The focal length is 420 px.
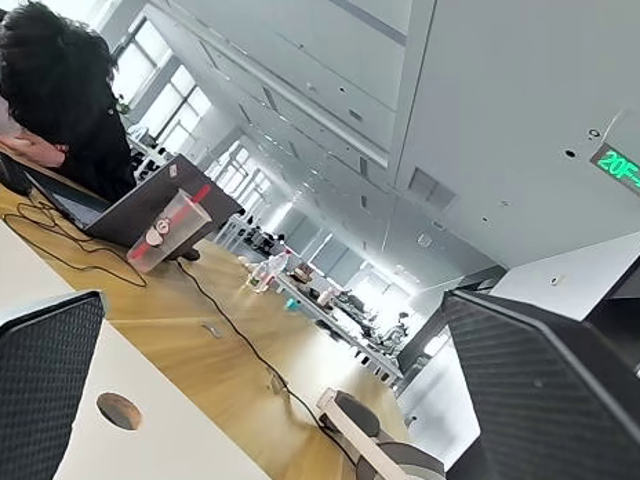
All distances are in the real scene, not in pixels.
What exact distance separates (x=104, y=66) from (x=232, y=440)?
88.0cm

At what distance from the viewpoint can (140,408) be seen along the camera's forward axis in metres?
0.398

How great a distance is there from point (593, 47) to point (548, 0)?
29.6 cm

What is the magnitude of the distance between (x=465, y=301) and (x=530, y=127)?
115.98 inches

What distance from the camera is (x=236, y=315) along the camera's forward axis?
0.985 meters

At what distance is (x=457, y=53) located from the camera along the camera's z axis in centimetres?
256.0

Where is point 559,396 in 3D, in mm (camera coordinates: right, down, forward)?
(35, 23, 64)

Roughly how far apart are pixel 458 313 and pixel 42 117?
1054mm

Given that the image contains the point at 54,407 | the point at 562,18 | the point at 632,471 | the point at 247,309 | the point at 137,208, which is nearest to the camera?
the point at 632,471

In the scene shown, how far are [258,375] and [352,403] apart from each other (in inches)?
6.90

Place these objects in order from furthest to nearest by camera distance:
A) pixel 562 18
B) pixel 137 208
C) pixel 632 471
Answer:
1. pixel 562 18
2. pixel 137 208
3. pixel 632 471

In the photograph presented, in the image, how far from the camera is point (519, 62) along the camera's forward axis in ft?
7.752

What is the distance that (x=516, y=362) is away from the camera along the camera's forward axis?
0.074 meters

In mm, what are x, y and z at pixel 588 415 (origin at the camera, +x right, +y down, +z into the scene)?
(36, 24, 59)

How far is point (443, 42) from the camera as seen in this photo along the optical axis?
8.417 ft

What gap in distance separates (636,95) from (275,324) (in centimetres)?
204.3

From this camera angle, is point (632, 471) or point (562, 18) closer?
point (632, 471)

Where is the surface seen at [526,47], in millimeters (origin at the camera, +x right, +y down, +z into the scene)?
(1008, -941, 2272)

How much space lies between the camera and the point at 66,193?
841mm

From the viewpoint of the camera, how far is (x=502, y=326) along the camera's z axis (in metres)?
0.079

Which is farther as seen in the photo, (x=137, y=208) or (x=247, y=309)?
(x=247, y=309)

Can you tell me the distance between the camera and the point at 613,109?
2.262 meters

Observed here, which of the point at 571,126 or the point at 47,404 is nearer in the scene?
the point at 47,404
